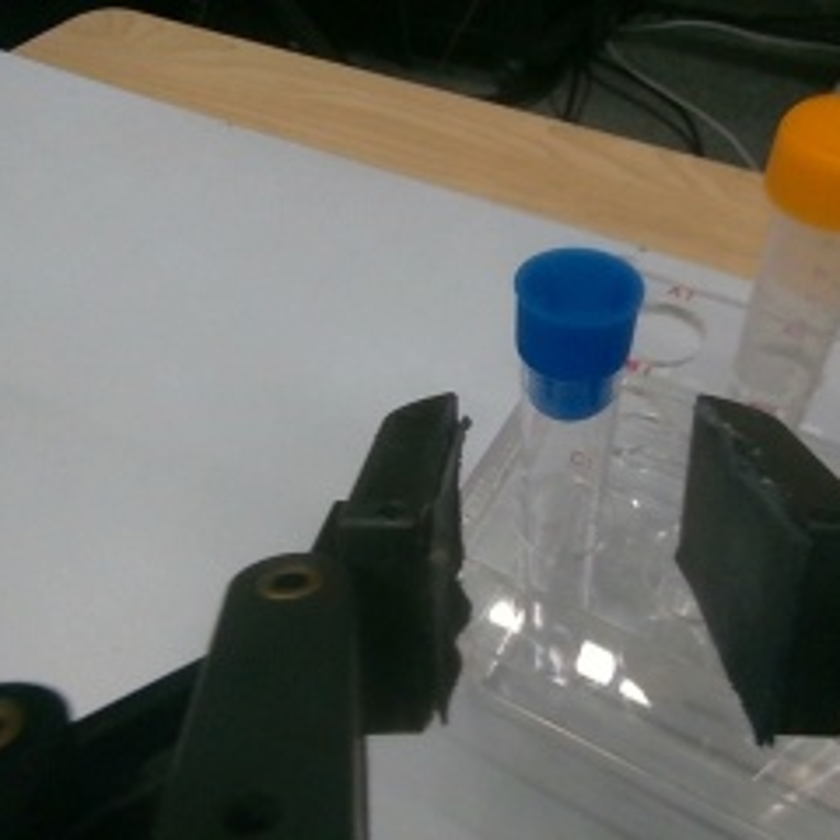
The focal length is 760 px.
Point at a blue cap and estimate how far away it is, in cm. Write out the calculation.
Location: (579, 288)
Edge pixels: (579, 250), (579, 418)
Size in the image = 418 - 250 = 168 px
Actual size: about 2.3 cm
Depth = focal length * actual size / size in the image = 760 * 2.3 / 168 = 10.4 cm
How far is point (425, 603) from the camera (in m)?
0.074
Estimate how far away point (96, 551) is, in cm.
20.8
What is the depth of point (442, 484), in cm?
8.1
